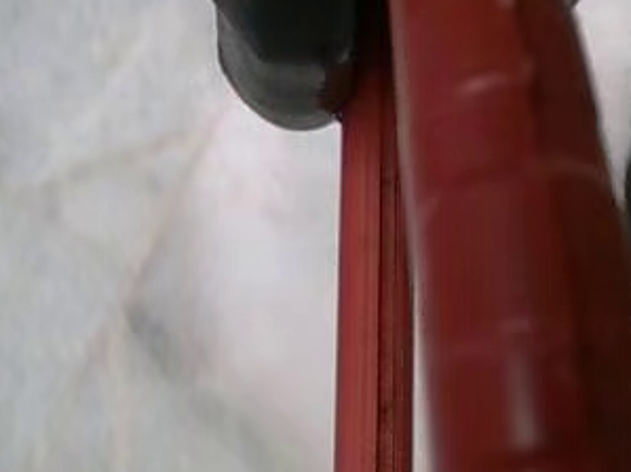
real distance pixel column 368, row 304 to pixel column 110, row 102:
0.595 m
pixel column 144, row 201 camera depth:
0.633 m
camera depth of pixel column 110, row 102:
0.646 m
true distance pixel column 541, row 460 to pixel column 241, row 441:
0.560 m
pixel column 368, row 304 camera range:
0.084 m
pixel column 241, row 441 observed depth:
0.588 m
pixel column 541, row 460 camera range:
0.047 m
straight-line distance pixel column 144, row 201 to pixel column 277, row 245:
0.108 m
